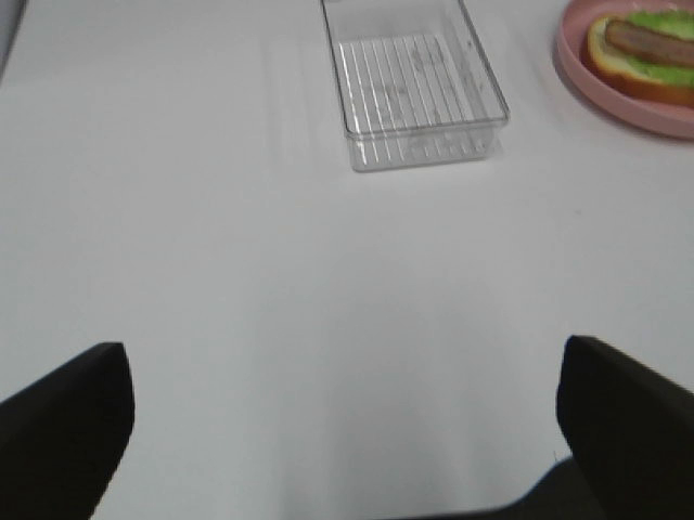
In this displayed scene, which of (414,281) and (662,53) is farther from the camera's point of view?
(662,53)

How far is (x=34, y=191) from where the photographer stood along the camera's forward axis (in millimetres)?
448

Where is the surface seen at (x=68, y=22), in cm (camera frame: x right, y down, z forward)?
(-29.3, -22.7, 57.3)

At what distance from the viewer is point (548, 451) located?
1.082 ft

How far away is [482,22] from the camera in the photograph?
56.8 centimetres

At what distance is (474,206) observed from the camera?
1.436 ft

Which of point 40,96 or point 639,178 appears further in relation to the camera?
point 40,96

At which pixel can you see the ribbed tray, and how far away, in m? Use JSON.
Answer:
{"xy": [418, 82], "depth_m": 0.519}

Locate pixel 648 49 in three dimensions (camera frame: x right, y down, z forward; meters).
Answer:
(0.274, -0.168, 0.487)

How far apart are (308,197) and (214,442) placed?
0.657ft

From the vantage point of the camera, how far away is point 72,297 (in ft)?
1.288

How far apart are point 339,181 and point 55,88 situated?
0.295 meters

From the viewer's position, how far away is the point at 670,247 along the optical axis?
41.4 cm

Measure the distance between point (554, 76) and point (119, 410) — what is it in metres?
0.515

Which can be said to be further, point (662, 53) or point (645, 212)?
point (662, 53)

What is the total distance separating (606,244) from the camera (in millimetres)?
416

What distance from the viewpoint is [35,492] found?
0.085 m

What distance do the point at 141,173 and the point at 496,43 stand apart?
1.209ft
